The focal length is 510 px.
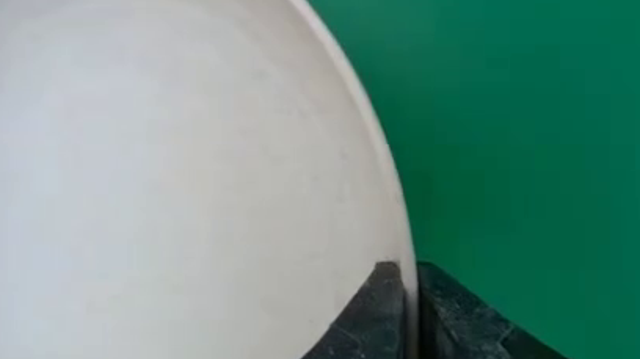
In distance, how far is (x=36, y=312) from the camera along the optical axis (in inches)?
6.54

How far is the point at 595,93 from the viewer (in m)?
0.160

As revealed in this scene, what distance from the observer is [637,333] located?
16.0 cm

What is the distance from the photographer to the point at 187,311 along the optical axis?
0.148 meters

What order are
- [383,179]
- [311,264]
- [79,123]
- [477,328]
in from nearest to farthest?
1. [477,328]
2. [383,179]
3. [311,264]
4. [79,123]

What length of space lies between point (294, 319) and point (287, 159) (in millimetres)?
42

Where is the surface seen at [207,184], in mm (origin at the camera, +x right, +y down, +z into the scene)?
(-31, 2, 145)

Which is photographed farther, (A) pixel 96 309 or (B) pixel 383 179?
(A) pixel 96 309

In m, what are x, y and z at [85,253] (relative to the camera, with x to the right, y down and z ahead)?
(-0.071, 0.023, 0.161)

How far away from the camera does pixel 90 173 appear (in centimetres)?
15.9

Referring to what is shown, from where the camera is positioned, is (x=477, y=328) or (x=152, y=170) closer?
(x=477, y=328)

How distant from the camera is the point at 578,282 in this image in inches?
6.45

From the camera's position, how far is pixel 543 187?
0.541 feet

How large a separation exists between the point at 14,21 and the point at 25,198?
5.3cm

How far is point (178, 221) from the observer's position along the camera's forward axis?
150 millimetres

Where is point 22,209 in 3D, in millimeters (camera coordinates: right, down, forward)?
(-93, 10, 167)

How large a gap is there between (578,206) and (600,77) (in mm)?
43

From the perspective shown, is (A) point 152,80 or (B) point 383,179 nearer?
(B) point 383,179

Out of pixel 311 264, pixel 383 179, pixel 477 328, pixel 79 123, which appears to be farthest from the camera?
pixel 79 123

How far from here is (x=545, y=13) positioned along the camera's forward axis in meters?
0.162

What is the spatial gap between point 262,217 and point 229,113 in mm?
29

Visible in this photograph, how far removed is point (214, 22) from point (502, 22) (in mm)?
93

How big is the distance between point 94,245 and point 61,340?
0.033m
